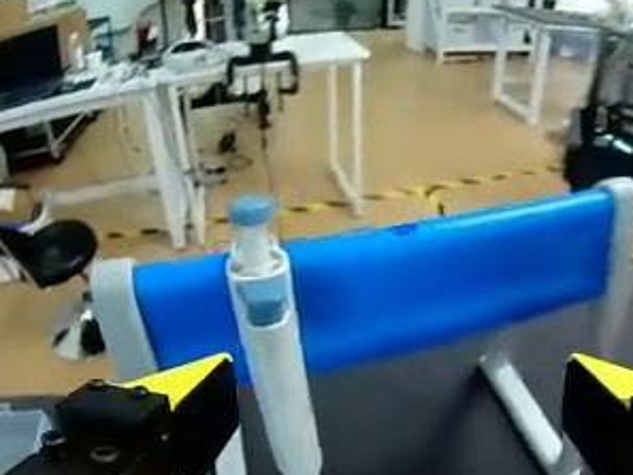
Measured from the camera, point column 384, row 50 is 449.1 centimeters away.
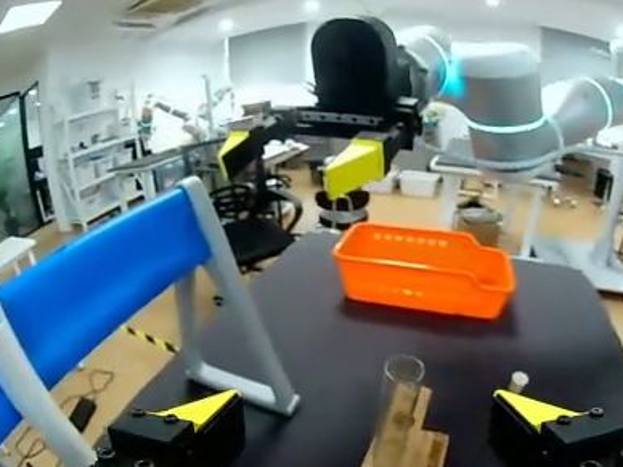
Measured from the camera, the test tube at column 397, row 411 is 16.0 centimeters away.
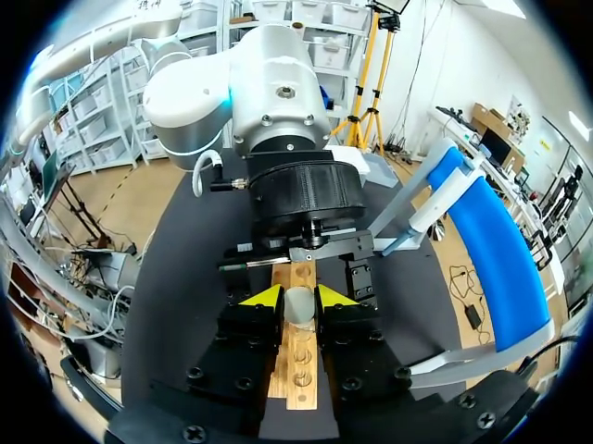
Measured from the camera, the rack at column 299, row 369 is 17.7 centimeters away.
